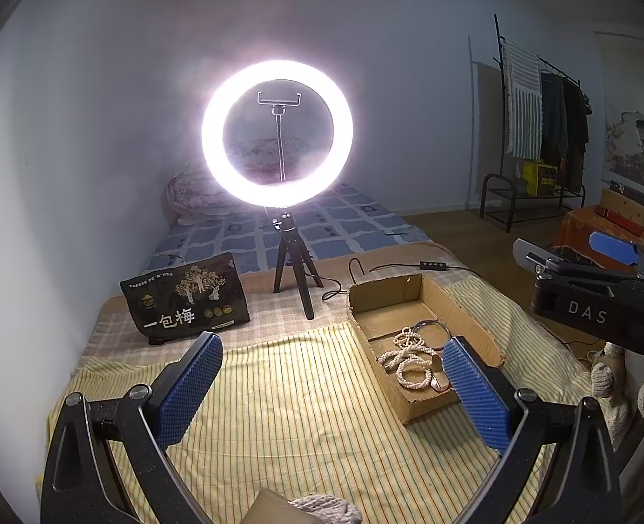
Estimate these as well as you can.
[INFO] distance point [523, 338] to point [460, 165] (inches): 76.9
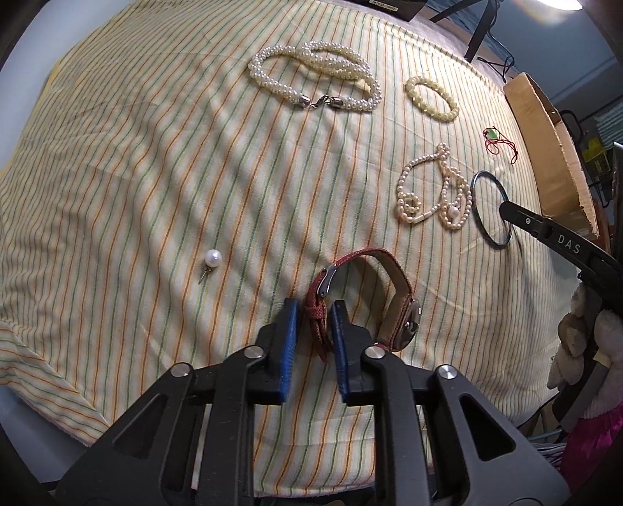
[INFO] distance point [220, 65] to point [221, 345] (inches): 7.4
